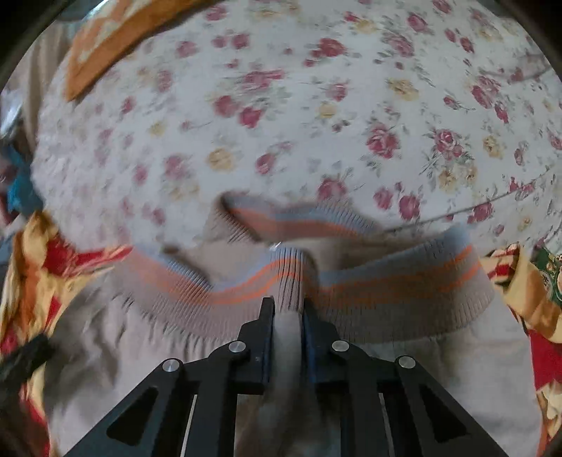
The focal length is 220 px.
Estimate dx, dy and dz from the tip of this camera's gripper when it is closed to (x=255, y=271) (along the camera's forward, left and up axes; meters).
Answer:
(0.035, 0.022, 0.019)

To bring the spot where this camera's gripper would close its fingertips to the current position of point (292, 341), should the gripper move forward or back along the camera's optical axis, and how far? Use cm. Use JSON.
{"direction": "back", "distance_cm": 4.3}

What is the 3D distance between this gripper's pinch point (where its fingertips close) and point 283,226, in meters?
0.067

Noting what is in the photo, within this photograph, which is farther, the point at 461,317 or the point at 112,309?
the point at 112,309

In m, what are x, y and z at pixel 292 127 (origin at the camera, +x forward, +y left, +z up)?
(0.158, -0.008, 0.100)

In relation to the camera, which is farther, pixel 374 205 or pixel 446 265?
pixel 374 205

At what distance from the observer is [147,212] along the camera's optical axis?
8.93 inches

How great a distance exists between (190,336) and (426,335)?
0.149 metres

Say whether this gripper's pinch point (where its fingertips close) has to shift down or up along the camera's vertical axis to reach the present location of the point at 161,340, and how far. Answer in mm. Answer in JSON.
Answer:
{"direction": "down", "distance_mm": 27}

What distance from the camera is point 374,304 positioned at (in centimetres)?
12.2

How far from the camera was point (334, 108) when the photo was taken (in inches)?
5.72

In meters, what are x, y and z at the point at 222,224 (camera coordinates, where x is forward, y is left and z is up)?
(0.183, 0.052, 0.022)

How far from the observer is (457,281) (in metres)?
0.097

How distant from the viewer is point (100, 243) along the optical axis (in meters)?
0.292

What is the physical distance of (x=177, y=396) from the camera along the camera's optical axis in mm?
53

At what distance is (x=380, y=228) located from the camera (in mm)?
168

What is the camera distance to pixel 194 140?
18.1 cm

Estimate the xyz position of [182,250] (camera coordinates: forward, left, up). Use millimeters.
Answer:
(238, 119, -1)

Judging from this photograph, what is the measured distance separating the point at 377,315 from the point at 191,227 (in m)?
0.196

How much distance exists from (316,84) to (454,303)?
191 millimetres

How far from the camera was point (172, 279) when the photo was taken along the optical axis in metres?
0.176

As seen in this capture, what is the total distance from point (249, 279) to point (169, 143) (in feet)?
0.549

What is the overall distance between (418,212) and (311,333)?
14.0cm

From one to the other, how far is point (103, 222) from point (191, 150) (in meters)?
0.224

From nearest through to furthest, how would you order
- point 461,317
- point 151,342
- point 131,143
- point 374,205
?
1. point 461,317
2. point 151,342
3. point 374,205
4. point 131,143

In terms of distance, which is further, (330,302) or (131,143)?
(131,143)

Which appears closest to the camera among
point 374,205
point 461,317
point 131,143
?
point 461,317
